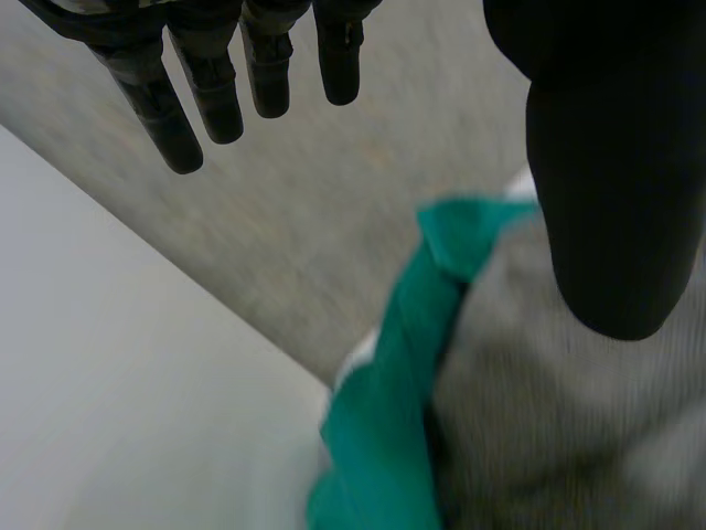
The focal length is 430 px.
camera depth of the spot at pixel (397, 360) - 239 millimetres.
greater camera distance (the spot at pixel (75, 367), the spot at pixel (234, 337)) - The spot at pixel (234, 337).
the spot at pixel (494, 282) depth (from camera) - 257 millimetres.
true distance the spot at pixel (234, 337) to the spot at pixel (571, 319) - 363 millimetres.
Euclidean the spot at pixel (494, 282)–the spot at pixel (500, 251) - 24 millimetres.
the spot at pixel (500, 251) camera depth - 270 millimetres.
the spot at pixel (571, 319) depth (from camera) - 221 millimetres.
